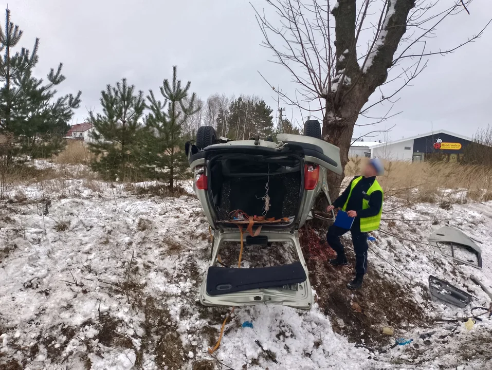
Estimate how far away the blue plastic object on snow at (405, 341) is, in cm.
299.6
